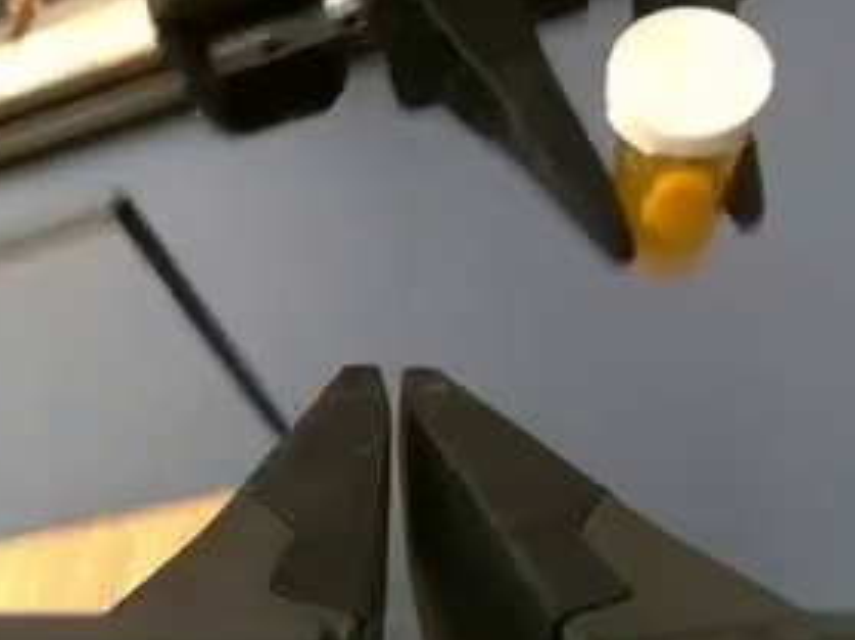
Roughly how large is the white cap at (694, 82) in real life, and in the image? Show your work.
Actual size ~ 2.5 cm
Edges: (608, 82), (770, 82)
Size in pixels = 770 - 608 = 162 px
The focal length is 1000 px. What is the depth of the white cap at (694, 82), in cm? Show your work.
Depth = focal length * actual size / size in pixels = 1000 * 2.5 / 162 = 15.4 cm
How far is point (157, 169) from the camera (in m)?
0.60
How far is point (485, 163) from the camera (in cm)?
48.0
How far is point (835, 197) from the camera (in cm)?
38.6
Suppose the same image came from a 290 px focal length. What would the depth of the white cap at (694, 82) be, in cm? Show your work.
Depth = focal length * actual size / size in pixels = 290 * 2.5 / 162 = 4.5 cm
